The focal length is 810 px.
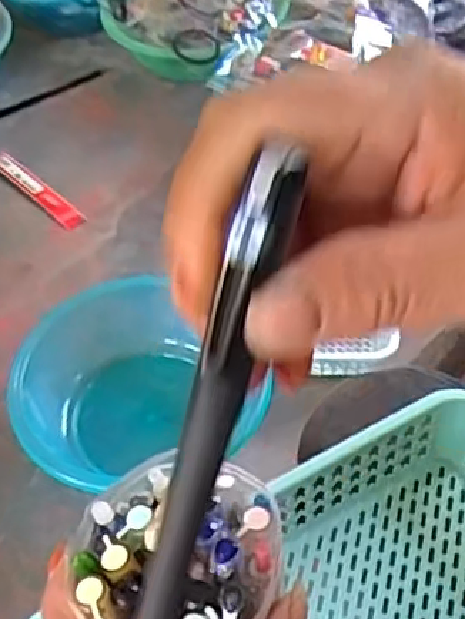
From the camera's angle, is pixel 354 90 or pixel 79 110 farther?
pixel 79 110

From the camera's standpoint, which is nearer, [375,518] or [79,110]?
[375,518]

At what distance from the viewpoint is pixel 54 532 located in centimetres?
72.1

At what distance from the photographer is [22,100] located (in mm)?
1140

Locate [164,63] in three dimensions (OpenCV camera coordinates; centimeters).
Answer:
(-8.8, -31.9, 110.1)

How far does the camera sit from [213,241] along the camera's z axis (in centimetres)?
16.6

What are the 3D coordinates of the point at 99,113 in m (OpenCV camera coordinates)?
(-0.175, -0.255, 1.103)

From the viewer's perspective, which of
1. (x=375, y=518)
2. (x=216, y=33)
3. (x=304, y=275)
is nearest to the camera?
(x=304, y=275)

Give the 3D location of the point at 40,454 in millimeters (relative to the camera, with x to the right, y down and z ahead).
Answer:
(-160, 121, 674)

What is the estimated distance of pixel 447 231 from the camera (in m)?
0.166

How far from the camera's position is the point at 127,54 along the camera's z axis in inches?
45.09

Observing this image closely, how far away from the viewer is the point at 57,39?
120.9 cm

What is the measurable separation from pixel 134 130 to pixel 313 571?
0.777m

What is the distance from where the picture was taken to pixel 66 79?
1.152 meters

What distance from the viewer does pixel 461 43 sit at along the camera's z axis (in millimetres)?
1146

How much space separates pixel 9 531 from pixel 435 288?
25.00 inches

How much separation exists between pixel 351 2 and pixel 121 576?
38.74 inches

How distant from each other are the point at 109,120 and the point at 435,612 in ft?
2.777

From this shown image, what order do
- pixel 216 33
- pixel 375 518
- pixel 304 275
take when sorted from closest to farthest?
pixel 304 275 < pixel 375 518 < pixel 216 33

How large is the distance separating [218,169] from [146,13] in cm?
100.9

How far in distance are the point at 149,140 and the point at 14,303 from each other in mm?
297

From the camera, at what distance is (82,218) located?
37.99 inches
